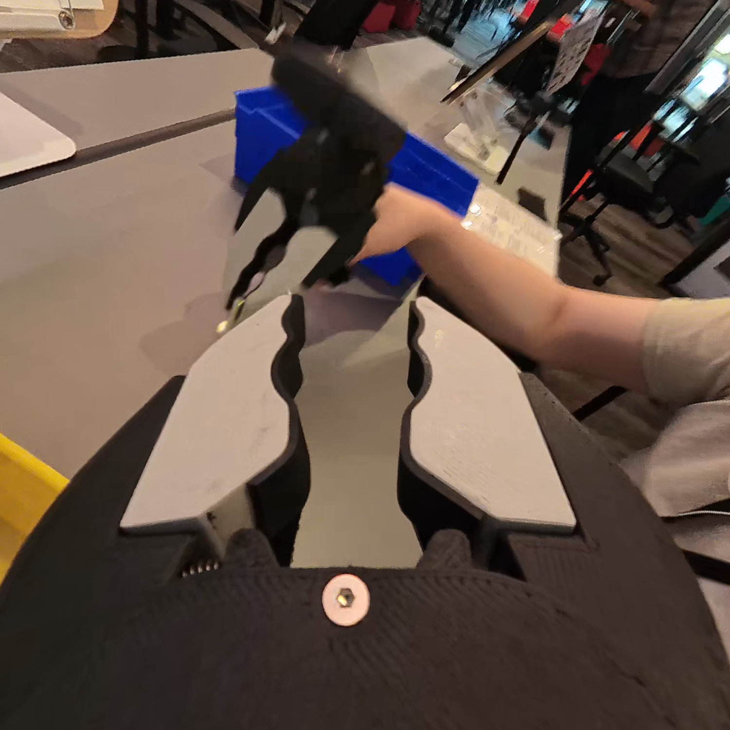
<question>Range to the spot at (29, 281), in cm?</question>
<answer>31.5 centimetres.</answer>
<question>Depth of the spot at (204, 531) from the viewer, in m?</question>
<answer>Somewhere near 0.065 metres.</answer>
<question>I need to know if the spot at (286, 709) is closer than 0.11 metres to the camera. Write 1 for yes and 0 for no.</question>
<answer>1</answer>
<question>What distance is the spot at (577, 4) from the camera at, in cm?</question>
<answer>66.0 centimetres from the camera.</answer>
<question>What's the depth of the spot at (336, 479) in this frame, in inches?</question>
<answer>Looks like 13.0 inches.</answer>
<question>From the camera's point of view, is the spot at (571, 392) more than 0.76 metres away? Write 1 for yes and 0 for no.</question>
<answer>1</answer>
